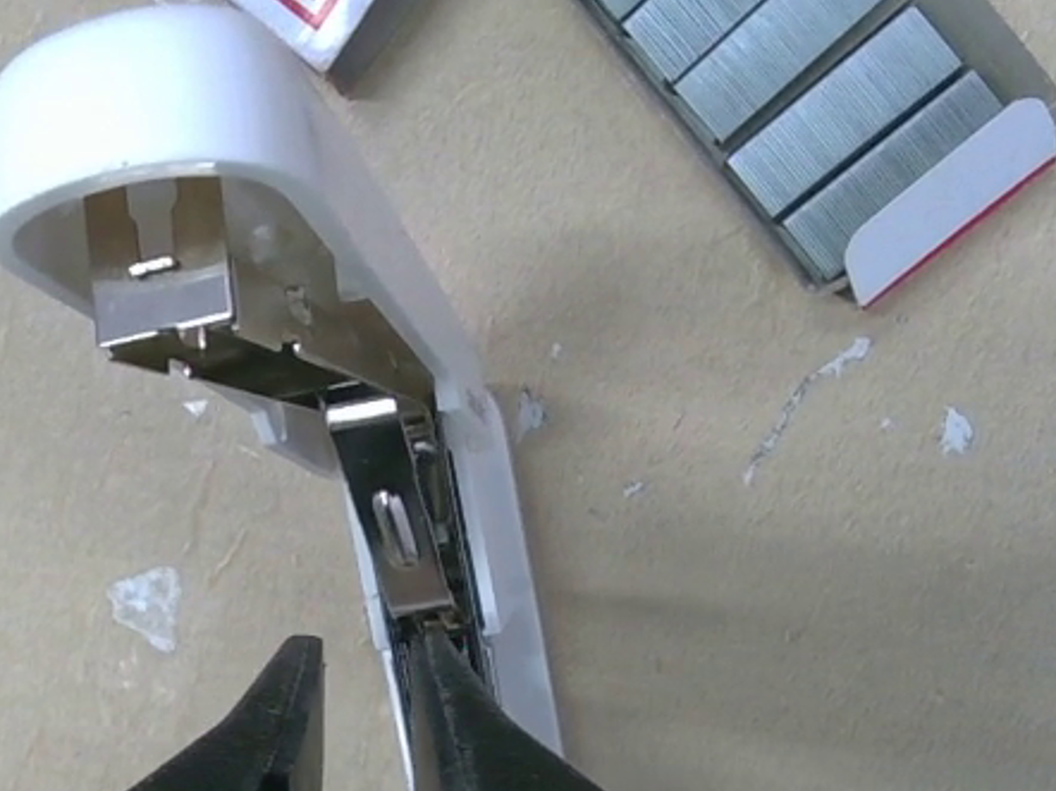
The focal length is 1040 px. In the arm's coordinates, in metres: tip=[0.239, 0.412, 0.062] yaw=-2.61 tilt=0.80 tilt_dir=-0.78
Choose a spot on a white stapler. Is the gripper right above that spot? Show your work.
White stapler: at (431, 562)
Spot straight below the gripper: (436, 598)
Error right in the picture ≈ 0.006 m
Error up in the picture ≈ 0.013 m
Picture right, in the arm's axes = (cos(yaw), sin(yaw)) = (cos(-2.61), sin(-2.61)) = (-0.862, -0.507)
Picture up, in the arm's axes = (-sin(yaw), cos(yaw)) = (0.507, -0.862)
Move = error right × picture right + error up × picture up = 0.006 × (-0.862, -0.507) + 0.013 × (0.507, -0.862) = (0.001, -0.014) m
Goal = tip + move = (0.239, 0.412) + (0.001, -0.014) = (0.240, 0.398) m
Distance to move = √(0.001² + (-0.014)²) = 0.014 m
Lined up (within 0.02 m)? 0.014 < 0.02, so yes
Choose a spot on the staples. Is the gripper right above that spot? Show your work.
Staples: at (815, 106)
Spot straight below the gripper: (436, 598)
Error right in the picture ≈ 0.063 m
Error up in the picture ≈ 0.083 m
Picture right, in the arm's axes = (cos(yaw), sin(yaw)) = (cos(-2.61), sin(-2.61)) = (-0.862, -0.507)
Picture up, in the arm's axes = (-sin(yaw), cos(yaw)) = (0.507, -0.862)
Move = error right × picture right + error up × picture up = 0.063 × (-0.862, -0.507) + 0.083 × (0.507, -0.862) = (-0.012, -0.103) m
Goal = tip + move = (0.239, 0.412) + (-0.012, -0.103) = (0.227, 0.309) m
Distance to move = √((-0.012)² + (-0.103)²) = 0.104 m
Lined up (within 0.02 m)? 0.104 ≥ 0.02, so no
